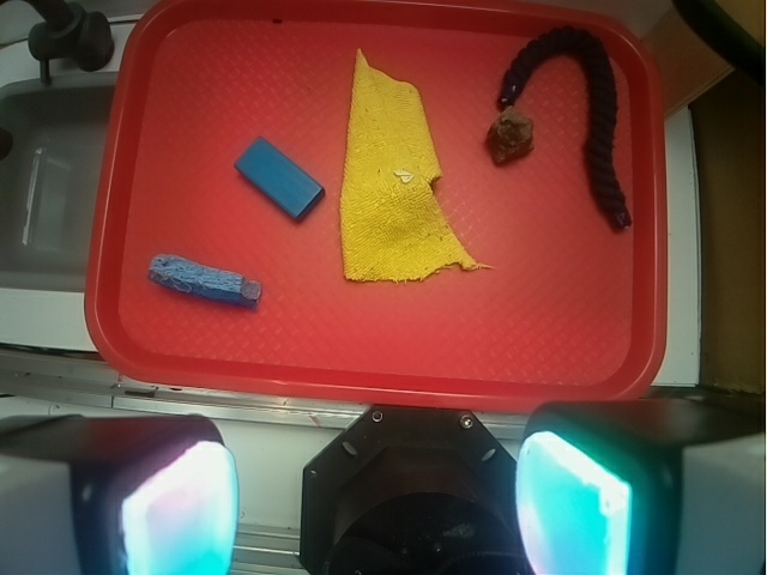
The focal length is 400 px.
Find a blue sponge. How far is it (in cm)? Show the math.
Location: (201, 278)
Endpoints: (149, 265), (260, 297)
Size in pixels = √((260 - 149)² + (297 - 265)²) = 116 px
Real size ≈ 8.0 cm
Depth = focal length × real size / size in pixels = 400 × 8.0 / 116 = 27.6 cm
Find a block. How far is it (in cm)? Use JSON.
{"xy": [279, 177], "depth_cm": 28.2}
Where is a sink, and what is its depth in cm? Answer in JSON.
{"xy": [49, 180], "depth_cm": 30.0}
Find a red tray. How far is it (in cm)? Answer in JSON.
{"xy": [119, 180], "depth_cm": 28.7}
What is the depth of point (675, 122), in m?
0.292
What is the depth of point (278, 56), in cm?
30.0
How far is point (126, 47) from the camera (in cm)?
29.0
